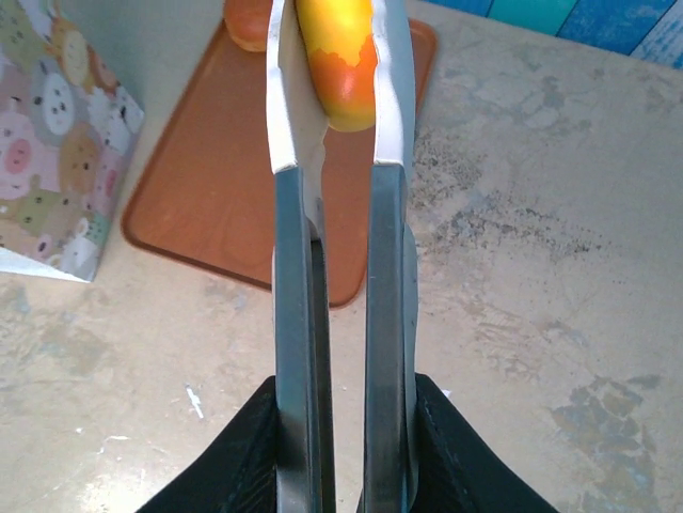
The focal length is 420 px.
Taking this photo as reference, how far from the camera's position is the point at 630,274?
1.445 feet

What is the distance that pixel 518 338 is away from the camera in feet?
1.381

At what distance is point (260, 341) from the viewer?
419 millimetres

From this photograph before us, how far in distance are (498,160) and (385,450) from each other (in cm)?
46.0

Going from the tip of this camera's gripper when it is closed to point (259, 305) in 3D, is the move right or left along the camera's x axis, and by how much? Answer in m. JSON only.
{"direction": "left", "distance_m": 0.085}

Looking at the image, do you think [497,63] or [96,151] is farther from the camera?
[497,63]

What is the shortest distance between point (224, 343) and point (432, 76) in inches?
15.56

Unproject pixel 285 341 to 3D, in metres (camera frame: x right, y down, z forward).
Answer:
(-0.011, 0.018, 0.085)

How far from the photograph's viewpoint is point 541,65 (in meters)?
0.518

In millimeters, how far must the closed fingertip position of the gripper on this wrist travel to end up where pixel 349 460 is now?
332

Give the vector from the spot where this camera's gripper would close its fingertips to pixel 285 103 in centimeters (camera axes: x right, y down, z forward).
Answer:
(-1.5, -7.0, 0.8)

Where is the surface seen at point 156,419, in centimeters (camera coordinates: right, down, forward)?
(-17.8, 15.8, 39.8)

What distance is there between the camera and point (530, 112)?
49.8 centimetres

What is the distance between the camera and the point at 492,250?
448mm

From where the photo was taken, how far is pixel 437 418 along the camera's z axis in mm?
71

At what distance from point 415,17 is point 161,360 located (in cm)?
51.2

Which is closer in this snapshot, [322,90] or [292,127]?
[292,127]

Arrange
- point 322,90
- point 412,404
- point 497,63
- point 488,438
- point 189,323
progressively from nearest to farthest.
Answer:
point 412,404, point 322,90, point 488,438, point 189,323, point 497,63

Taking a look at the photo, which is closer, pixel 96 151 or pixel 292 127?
pixel 292 127

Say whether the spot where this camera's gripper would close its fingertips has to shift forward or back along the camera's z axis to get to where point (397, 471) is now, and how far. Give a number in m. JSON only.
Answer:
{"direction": "back", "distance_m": 0.019}

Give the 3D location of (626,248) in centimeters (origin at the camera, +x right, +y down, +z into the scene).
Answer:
(30.9, -0.6, 44.9)

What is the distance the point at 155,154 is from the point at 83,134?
0.095 meters

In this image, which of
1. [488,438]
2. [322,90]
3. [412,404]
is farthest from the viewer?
[488,438]

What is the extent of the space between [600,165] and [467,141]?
0.505ft

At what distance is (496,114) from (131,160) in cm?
42.9

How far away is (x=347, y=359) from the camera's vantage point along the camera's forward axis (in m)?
0.414

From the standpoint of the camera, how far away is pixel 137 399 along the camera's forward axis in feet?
1.321
